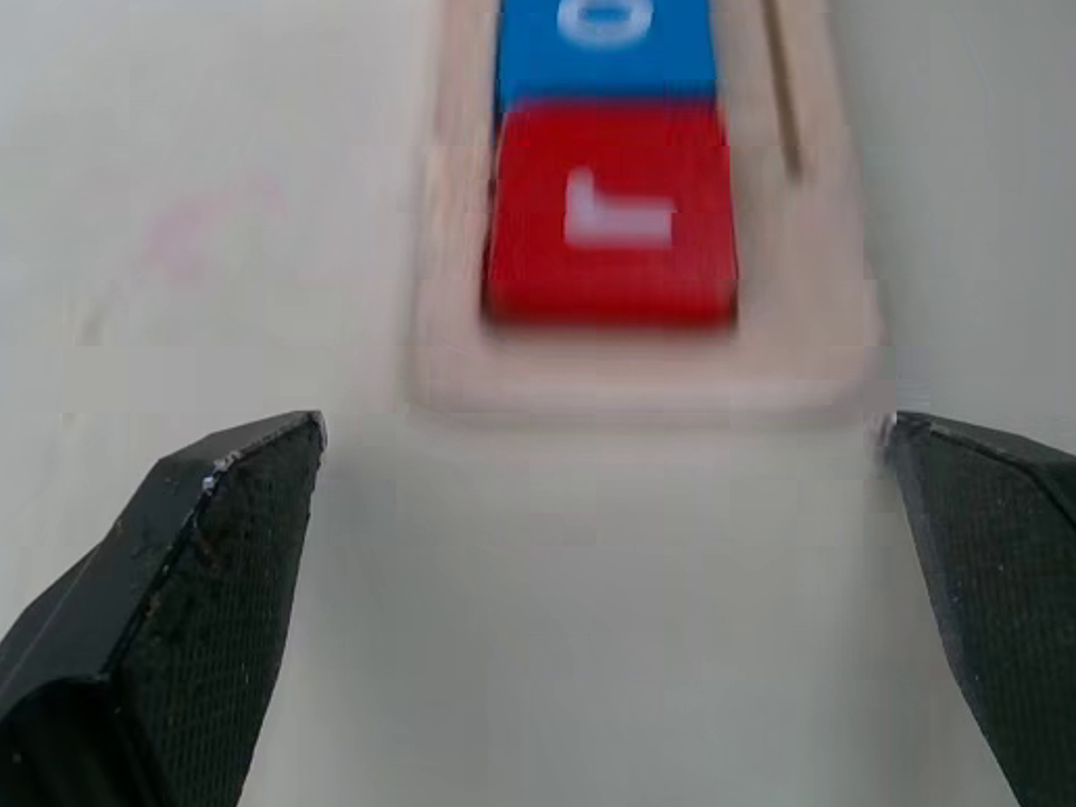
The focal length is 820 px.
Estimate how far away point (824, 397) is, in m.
0.099
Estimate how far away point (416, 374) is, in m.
0.105
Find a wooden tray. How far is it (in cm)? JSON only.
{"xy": [801, 349], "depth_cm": 10.0}
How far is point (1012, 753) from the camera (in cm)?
7.5
